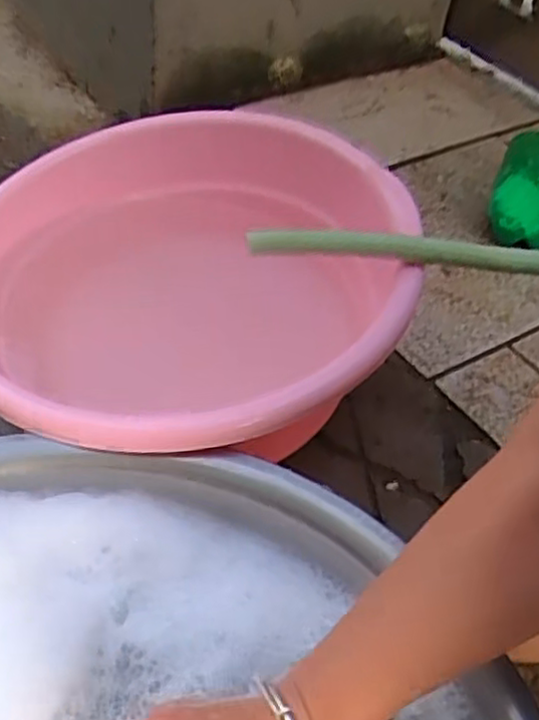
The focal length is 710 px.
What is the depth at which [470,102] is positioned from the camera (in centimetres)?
118.2

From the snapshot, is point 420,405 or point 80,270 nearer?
point 420,405

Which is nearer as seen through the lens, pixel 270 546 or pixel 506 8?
pixel 270 546

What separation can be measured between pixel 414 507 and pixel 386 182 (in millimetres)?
293

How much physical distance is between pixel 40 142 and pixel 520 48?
757mm

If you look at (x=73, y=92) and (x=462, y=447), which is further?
(x=73, y=92)

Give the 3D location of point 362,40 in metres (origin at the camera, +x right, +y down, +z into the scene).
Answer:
(0.134, -0.463, 1.142)

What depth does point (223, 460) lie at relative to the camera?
1.605 ft

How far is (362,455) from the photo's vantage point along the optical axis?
650mm

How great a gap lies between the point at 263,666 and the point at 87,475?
0.590 ft

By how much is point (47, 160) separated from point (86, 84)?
504mm

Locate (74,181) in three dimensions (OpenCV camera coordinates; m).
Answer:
(-0.199, -0.179, 0.742)

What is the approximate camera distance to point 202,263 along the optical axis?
0.815 m

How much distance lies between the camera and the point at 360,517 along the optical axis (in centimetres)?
46.0

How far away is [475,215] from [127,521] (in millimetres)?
640

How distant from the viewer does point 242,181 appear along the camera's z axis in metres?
0.771

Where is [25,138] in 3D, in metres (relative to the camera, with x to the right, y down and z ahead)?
(-0.401, -0.357, 1.197)

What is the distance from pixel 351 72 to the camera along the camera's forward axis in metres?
1.146

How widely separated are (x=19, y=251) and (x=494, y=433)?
494 millimetres

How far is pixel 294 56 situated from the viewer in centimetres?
107.4

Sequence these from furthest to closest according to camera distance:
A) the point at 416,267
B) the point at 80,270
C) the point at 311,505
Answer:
the point at 80,270
the point at 416,267
the point at 311,505

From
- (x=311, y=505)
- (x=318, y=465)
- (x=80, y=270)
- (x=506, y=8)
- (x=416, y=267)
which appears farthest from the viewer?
(x=506, y=8)

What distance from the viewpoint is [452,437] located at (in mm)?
676
